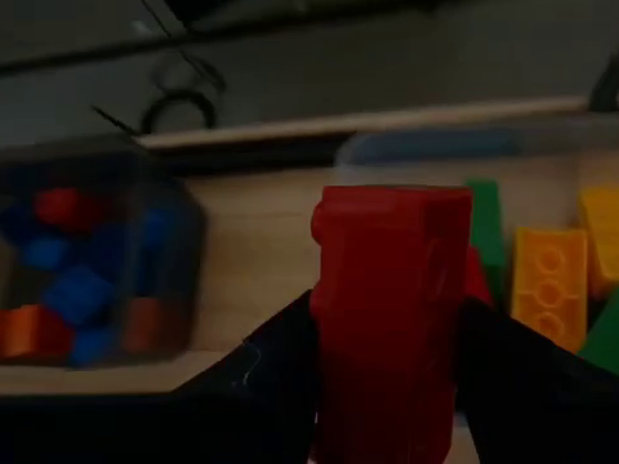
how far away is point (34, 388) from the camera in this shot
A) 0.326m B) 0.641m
A)

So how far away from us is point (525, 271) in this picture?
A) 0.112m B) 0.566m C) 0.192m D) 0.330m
C)

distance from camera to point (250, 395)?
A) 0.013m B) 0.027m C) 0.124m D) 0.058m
D)

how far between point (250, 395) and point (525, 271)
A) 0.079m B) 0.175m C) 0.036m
B)

